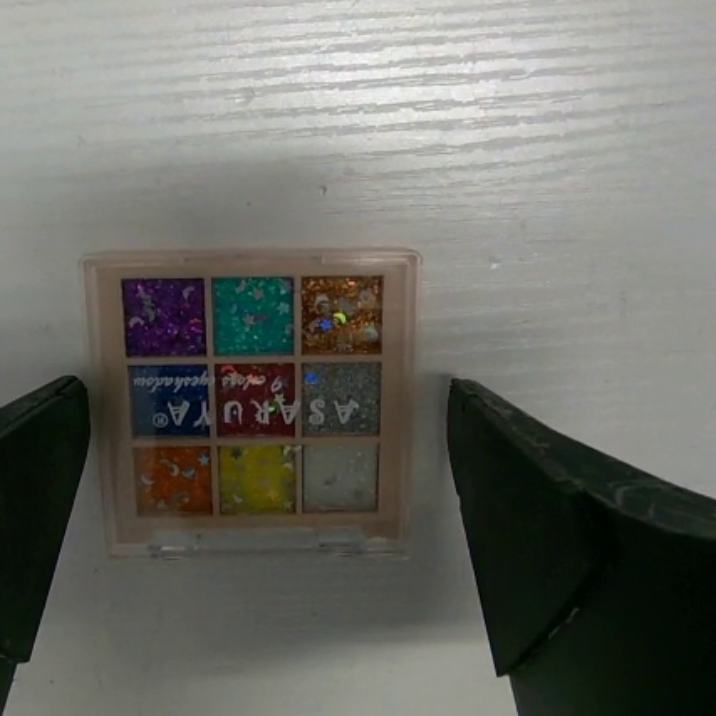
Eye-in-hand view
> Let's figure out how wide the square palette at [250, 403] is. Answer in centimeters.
roughly 7.0 cm
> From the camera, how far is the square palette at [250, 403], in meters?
roughly 0.148 m
